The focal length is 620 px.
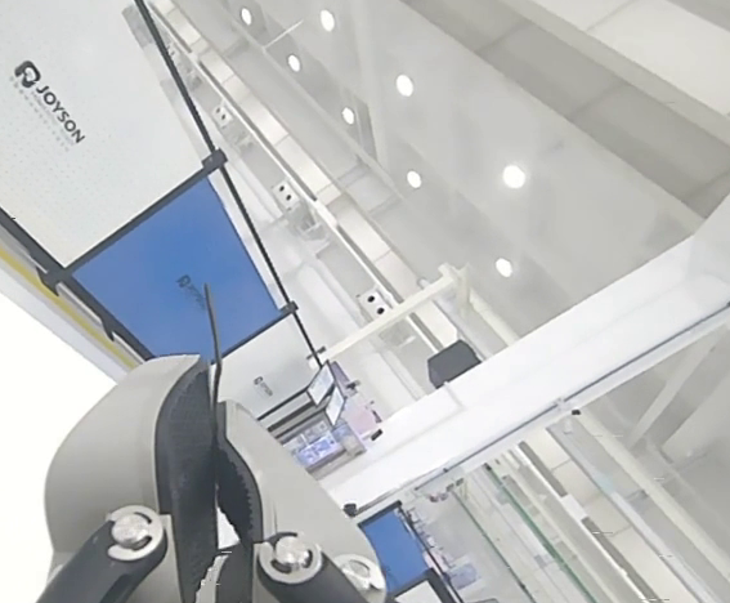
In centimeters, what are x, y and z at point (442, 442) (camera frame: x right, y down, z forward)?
(44.3, 82.8, 358.3)

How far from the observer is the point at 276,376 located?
4477 millimetres

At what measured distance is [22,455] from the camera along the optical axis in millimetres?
375

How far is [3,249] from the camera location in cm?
244.8

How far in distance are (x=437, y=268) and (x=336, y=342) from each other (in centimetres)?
119.9

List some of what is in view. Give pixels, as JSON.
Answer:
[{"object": "zip tie", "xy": [211, 340]}]

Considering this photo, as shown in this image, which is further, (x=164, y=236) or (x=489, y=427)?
(x=489, y=427)

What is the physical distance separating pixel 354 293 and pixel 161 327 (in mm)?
2922

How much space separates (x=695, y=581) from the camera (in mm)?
5228

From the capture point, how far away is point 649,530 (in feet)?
17.90

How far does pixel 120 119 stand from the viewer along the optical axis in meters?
2.33

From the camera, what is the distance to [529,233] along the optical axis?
527.8 cm

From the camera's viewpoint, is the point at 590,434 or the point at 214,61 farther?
the point at 214,61

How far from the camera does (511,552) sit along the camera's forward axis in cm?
604.1

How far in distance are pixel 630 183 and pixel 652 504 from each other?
109.19 inches

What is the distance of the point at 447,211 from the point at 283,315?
258.0cm

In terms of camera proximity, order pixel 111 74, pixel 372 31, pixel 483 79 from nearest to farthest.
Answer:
pixel 111 74, pixel 483 79, pixel 372 31

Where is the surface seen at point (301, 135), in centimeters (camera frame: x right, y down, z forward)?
(-69.3, -173.2, 661.8)
